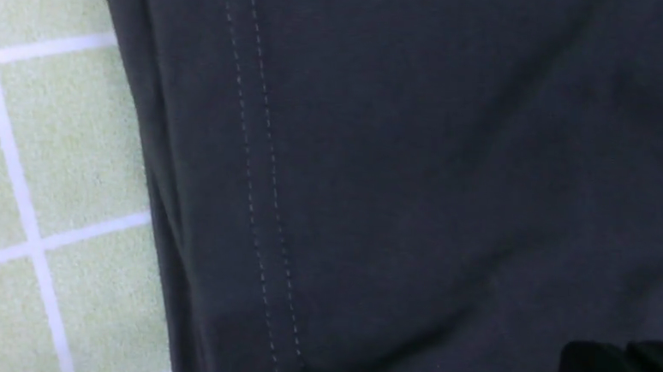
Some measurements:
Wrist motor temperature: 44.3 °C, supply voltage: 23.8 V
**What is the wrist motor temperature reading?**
The wrist motor temperature is 44.3 °C.

**Is the spot at (52,69) more in the foreground than the spot at (303,156)? True or false?**
true

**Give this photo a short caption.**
Dark stitched fabric on a checked surface

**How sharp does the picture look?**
It is a little soft and grainy, though the stitching can still be made out.

**please estimate depth for the shirt located at (458,148)
Round it. Use a full sentence.**
The camera depth at the shirt located at (458,148) is 20 cm.

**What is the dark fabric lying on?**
A pale green surface with white lines

